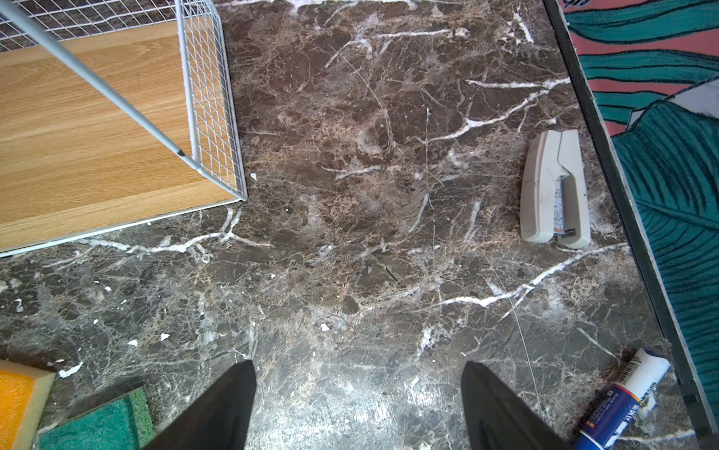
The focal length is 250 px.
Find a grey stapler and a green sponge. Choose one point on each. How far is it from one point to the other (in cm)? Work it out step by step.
Grey stapler: at (552, 202), depth ≈ 23.3 cm
Green sponge: at (116, 425), depth ≈ 20.7 cm
Difference in the image plane ≈ 41.9 cm
Depth difference = 23.3 − 20.7 = 2.6 cm
Distance = √(difference in the image plane² + depth difference²) = √(41.9² + 2.6²) = 42.0 cm
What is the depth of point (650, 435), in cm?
23.5
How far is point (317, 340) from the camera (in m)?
0.240
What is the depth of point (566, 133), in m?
0.243
